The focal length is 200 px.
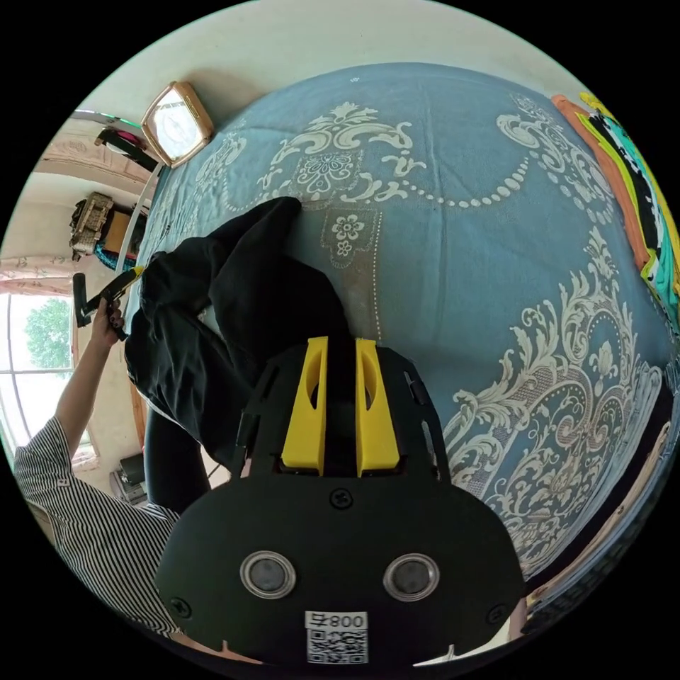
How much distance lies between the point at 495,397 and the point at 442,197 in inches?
7.57

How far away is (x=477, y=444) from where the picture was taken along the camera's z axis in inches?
5.50

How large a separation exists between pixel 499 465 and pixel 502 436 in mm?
31

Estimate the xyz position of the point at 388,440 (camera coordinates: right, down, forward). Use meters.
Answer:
(0.016, 0.034, 0.066)

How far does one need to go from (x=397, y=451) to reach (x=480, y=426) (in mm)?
132

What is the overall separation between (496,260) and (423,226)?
0.07 meters

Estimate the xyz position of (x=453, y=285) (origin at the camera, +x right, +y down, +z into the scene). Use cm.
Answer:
(9.4, -5.2, 14.9)

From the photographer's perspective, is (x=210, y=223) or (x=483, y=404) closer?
(x=483, y=404)

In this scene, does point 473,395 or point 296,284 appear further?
point 296,284

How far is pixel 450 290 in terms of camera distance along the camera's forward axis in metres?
0.15

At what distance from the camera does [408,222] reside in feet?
0.53

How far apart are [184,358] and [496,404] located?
1.414ft

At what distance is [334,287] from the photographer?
0.19m

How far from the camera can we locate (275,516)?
1.54 inches

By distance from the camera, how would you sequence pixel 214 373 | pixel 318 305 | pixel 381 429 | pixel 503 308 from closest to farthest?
pixel 381 429 < pixel 503 308 < pixel 318 305 < pixel 214 373

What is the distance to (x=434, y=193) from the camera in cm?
15.1

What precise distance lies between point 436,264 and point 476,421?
140 mm

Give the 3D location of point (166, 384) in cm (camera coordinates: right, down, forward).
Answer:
(-37.0, 7.9, 31.2)

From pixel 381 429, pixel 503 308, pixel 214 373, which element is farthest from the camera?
pixel 214 373

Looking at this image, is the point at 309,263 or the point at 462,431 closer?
the point at 462,431

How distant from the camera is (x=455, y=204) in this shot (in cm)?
14.4

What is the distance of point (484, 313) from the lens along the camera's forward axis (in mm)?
140

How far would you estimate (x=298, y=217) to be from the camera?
0.21 m
